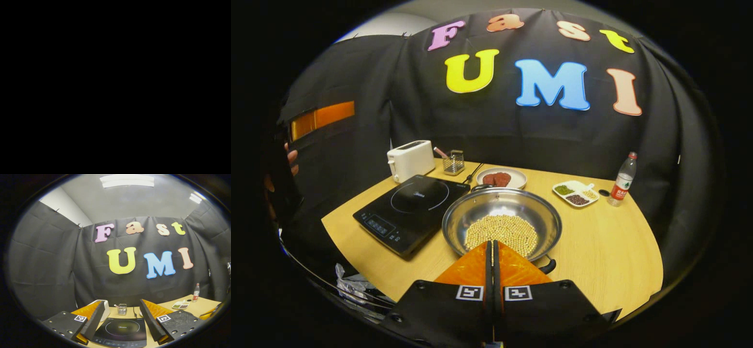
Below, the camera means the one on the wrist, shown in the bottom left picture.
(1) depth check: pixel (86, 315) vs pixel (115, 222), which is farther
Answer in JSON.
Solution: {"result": "pixel (115, 222)"}
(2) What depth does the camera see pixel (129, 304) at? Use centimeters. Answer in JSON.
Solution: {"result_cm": 78.0}
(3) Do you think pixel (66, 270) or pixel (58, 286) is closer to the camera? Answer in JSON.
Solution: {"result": "pixel (58, 286)"}
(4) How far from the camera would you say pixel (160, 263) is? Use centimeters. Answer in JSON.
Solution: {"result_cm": 81.2}
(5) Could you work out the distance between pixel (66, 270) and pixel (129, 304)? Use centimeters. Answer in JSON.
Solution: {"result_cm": 94.2}
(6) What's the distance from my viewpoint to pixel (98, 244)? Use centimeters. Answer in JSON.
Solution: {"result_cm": 105.5}
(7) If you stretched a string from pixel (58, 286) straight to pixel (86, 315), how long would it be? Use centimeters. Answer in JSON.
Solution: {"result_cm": 90.8}
